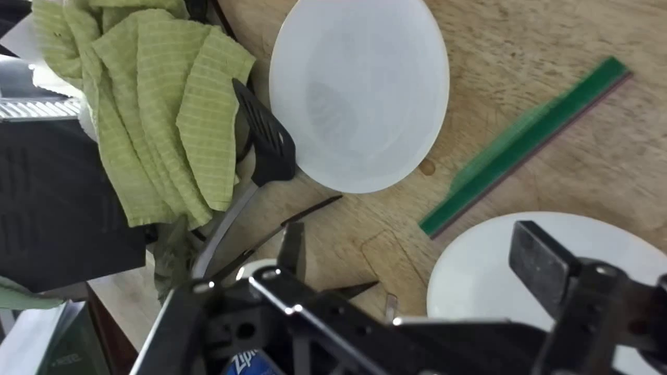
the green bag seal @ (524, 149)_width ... 1.0 in
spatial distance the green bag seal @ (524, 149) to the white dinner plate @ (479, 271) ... 3.6 in
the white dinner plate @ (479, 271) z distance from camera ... 10.9 in
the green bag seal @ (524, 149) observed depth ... 9.9 in
